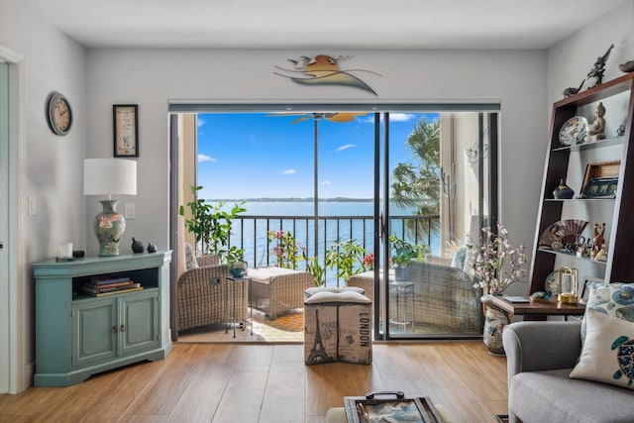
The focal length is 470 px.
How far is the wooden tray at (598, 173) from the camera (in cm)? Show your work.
Edge pixels: (583, 178), (620, 163)
Real size ≈ 28.2 cm
Size in pixels = sqrt((620 - 583)^2 + (178 - 163)^2) = 40 px
Distance = focal length * real size / size in pixels = 470 * 28.2 / 40 = 331.4 cm
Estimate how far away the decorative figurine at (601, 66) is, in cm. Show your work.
Edge pixels: (611, 44), (597, 85)
Real size ≈ 30.3 cm
Size in pixels = sqrt((611 - 597)^2 + (85 - 44)^2) = 43 px
Distance = focal length * real size / size in pixels = 470 * 30.3 / 43 = 331.2 cm
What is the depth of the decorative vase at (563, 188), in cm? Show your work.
Edge pixels: (552, 191), (573, 191)
Real size ≈ 15.5 cm
Size in pixels = 573 - 552 = 21 px
Distance = focal length * real size / size in pixels = 470 * 15.5 / 21 = 346.9 cm
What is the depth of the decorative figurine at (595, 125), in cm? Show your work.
Edge pixels: (600, 102), (593, 141)
Real size ≈ 27.7 cm
Size in pixels = sqrt((600 - 593)^2 + (141 - 102)^2) = 40 px
Distance = focal length * real size / size in pixels = 470 * 27.7 / 40 = 325.5 cm
